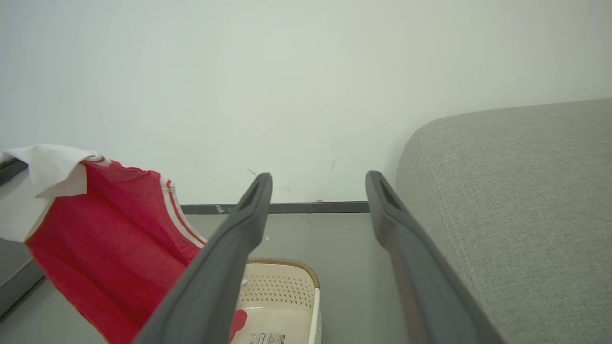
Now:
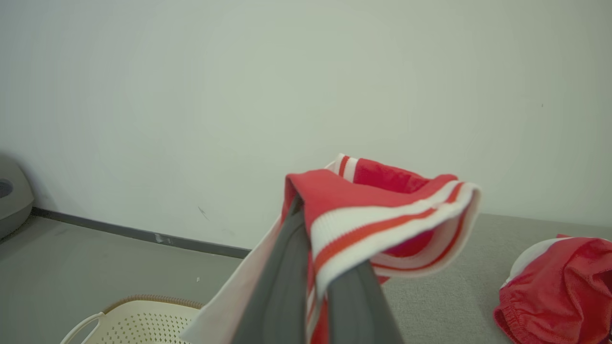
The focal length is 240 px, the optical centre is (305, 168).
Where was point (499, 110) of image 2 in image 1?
out of view
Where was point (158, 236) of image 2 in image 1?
[218, 207]
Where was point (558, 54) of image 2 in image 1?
out of view
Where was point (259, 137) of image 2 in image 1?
[296, 74]
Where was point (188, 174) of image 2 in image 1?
[230, 138]
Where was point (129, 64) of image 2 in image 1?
[138, 32]
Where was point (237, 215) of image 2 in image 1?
[290, 169]
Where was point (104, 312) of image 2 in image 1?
hidden
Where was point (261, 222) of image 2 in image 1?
[316, 172]
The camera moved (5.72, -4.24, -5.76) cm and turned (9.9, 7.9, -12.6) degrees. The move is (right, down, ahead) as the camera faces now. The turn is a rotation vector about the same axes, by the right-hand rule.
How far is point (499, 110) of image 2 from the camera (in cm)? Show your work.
In image 1: out of view, so can't triangulate
Depth by eye ≈ 44.9 cm
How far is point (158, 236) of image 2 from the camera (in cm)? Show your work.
In image 1: (218, 207)
Lens distortion: small
Corrected for the turn = (218, 207) rotated by (-9.9, -7.9, 12.6) degrees = (162, 229)
Parallax in y = 229 − 236 = -7 px, too small to triangulate
Depth by eye ≈ 82.7 cm
